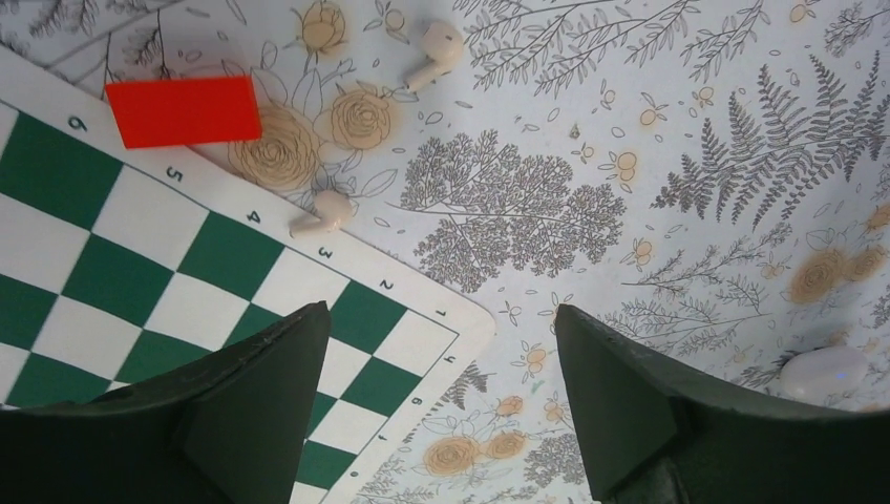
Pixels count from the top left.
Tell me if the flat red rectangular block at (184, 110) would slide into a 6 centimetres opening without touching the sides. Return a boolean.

True

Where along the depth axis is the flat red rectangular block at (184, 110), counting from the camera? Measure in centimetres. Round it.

Maybe 17 centimetres.

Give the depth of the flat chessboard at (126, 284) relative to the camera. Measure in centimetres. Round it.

It's 21 centimetres away.

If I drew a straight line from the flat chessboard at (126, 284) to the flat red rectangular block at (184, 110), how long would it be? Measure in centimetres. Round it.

I'd say 9 centimetres.

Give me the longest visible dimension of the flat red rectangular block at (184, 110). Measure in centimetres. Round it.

I'd guess 5 centimetres.

